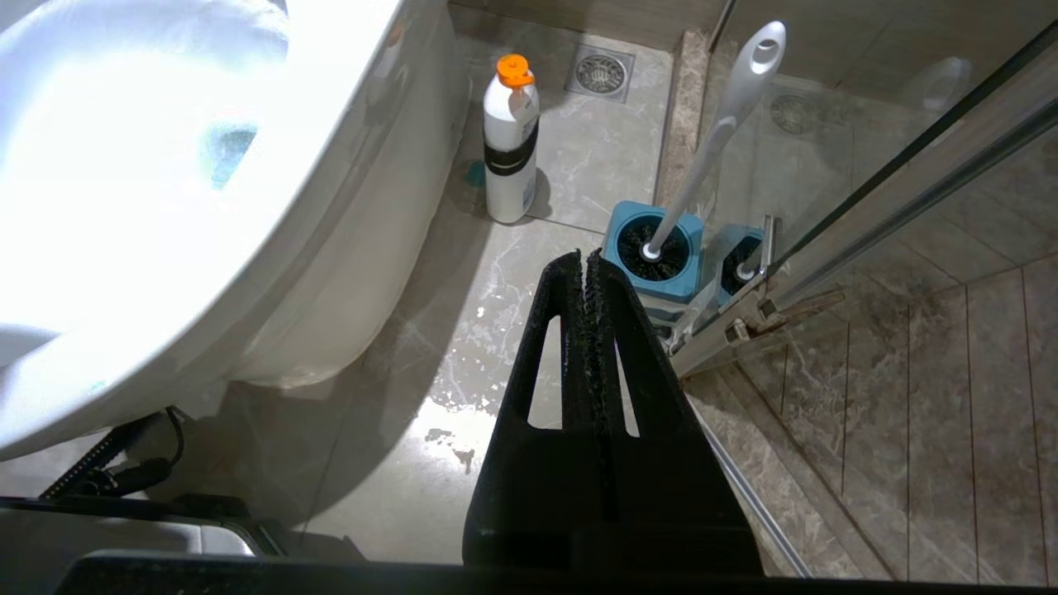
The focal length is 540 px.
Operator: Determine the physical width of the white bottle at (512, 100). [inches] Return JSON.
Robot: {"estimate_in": 2.2}
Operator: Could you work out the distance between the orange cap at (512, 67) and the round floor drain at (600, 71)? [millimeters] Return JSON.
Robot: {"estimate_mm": 384}
